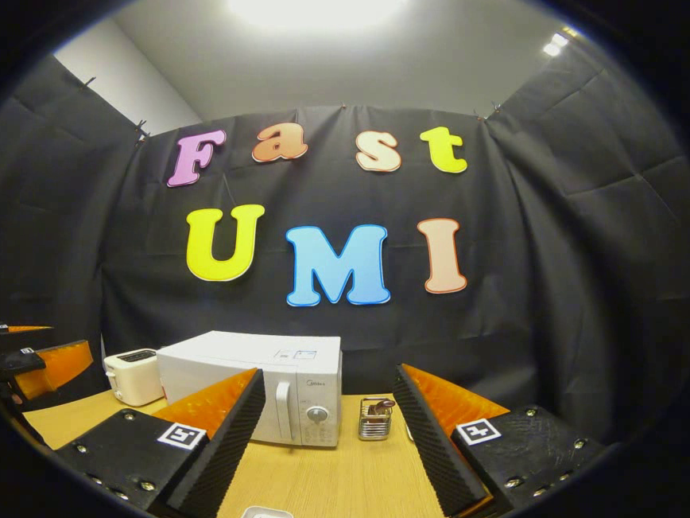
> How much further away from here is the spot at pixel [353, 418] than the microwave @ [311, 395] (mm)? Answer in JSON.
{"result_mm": 147}
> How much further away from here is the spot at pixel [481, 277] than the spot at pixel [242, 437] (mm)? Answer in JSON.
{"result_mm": 763}
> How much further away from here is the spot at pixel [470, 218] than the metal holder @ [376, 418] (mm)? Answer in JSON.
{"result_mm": 423}
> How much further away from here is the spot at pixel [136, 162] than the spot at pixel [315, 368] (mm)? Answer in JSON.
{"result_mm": 469}
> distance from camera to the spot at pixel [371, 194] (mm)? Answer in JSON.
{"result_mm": 914}
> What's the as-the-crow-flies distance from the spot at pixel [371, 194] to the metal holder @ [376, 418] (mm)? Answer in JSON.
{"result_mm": 812}
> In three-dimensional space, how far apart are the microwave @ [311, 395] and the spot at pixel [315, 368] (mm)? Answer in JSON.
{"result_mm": 65}
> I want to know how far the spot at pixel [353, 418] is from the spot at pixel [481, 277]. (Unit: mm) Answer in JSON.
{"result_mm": 691}
